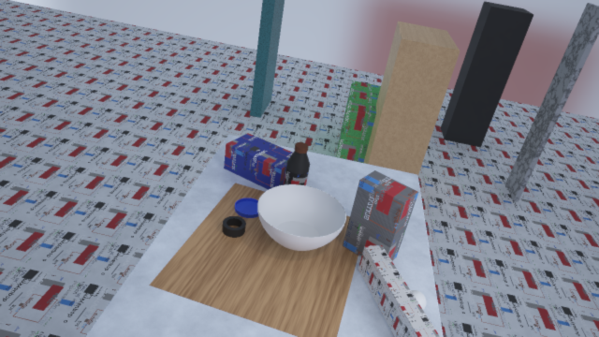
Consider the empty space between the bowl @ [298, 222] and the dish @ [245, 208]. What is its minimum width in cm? 3.7
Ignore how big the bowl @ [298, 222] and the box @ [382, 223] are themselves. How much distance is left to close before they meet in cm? 0.7
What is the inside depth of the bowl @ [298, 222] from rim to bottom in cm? 6.8
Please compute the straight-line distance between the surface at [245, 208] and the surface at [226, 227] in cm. 10.3
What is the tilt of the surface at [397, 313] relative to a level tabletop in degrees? 89
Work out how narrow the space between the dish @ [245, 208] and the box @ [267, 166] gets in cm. 6.6
